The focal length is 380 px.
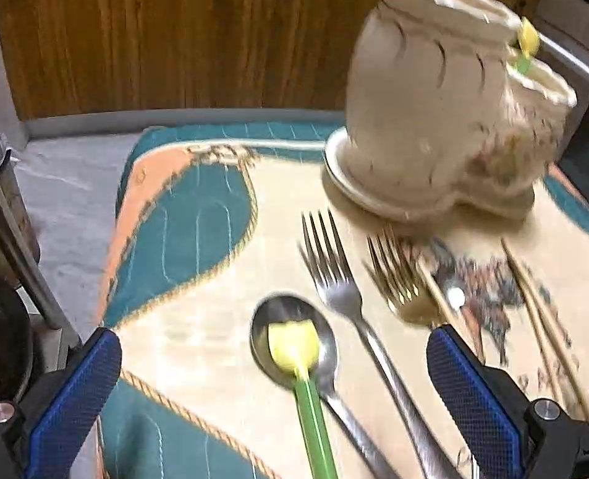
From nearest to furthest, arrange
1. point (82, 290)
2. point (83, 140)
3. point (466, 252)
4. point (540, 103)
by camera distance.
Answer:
point (540, 103) < point (466, 252) < point (82, 290) < point (83, 140)

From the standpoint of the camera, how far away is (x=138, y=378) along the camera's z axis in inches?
6.07

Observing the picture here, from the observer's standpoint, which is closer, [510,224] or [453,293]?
[453,293]

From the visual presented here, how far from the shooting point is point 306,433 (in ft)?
0.499

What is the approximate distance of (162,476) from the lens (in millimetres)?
128

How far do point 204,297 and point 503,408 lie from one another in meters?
0.154

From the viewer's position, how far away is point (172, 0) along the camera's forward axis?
811 mm

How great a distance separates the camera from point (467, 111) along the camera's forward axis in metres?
0.178

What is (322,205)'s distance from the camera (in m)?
0.253

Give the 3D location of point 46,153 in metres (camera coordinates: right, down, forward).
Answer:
(-0.783, -0.270, 0.997)

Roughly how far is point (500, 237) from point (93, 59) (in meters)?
1.071

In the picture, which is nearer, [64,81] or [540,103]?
[540,103]

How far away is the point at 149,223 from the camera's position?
0.714ft

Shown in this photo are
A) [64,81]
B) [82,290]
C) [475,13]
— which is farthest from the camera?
[64,81]

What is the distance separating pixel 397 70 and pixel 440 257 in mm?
123

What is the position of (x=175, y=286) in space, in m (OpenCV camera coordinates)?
(-0.062, 0.025, 0.191)

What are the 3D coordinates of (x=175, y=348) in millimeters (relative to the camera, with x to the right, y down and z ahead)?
(-56, 52, 169)

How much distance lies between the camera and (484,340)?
201 millimetres

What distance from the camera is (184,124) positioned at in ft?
3.666

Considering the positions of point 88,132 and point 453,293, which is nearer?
point 453,293

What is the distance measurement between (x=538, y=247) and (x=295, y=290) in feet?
0.674

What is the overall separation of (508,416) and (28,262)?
55.5 cm

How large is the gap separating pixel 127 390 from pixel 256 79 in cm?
104.8
